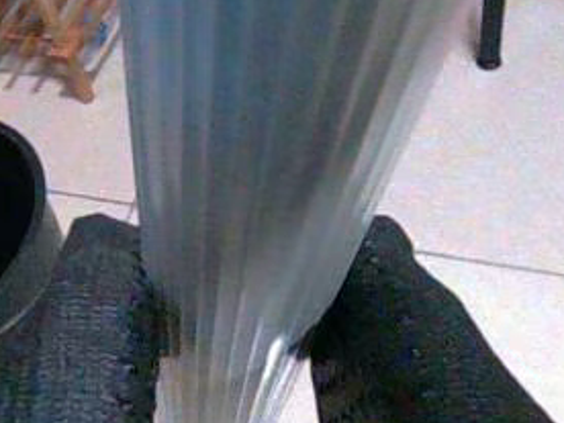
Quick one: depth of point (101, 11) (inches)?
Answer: About 43.8 inches from the camera.
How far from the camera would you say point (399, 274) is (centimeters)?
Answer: Estimated at 8.2 centimeters.
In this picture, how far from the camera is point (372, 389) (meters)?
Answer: Looks like 0.080 meters.
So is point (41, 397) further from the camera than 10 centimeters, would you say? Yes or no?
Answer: no
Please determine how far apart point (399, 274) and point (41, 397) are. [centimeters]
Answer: 3.7 centimeters or so.
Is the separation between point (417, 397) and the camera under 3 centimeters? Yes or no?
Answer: no
